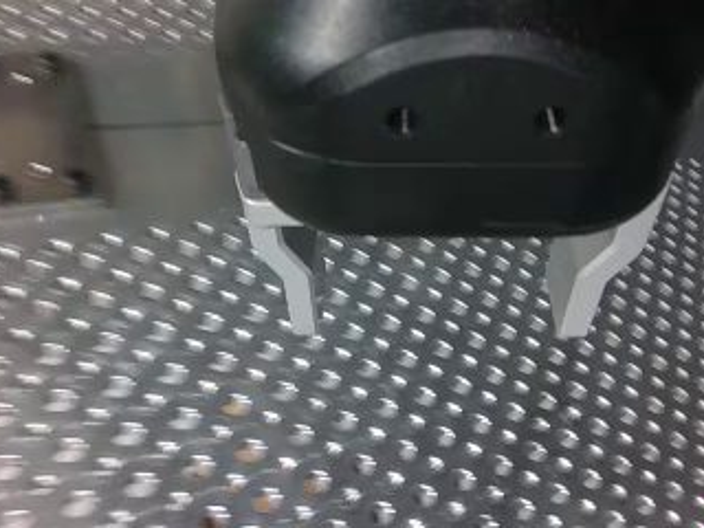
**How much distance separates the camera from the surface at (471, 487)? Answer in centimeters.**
27.6 centimeters

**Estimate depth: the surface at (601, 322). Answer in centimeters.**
35.5 centimeters

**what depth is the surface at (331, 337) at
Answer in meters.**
0.301 meters

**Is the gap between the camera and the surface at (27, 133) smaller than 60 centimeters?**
yes

